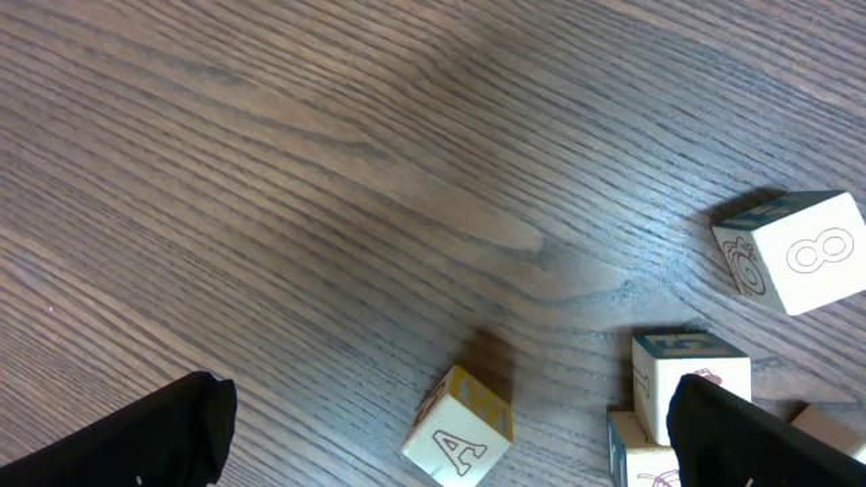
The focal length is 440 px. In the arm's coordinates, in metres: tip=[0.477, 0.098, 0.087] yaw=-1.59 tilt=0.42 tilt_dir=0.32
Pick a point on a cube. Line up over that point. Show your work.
Cube: pixel (792, 244)
Spot straight below the gripper: (464, 311)
Gap right in the image ≈ 0.105 m
Gap up in the image ≈ 0.032 m
Image right, in the arm's axes = (cos(yaw), sin(yaw)) = (cos(-1.59), sin(-1.59)) = (-0.019, -1.000)
Image up, in the arm's axes = (-sin(yaw), cos(yaw)) = (1.000, -0.019)
Move = gap right × image right + gap up × image up = 0.105 × (-0.019, -1.000) + 0.032 × (1.000, -0.019) = (0.030, -0.106) m
Target = tip + move = (0.477, 0.098) + (0.030, -0.106) = (0.507, -0.008) m
Distance to move = √(0.030² + (-0.106)²) = 0.110 m
Lined up before moving (within 0.02 m)? 0.110 ≥ 0.02, so no
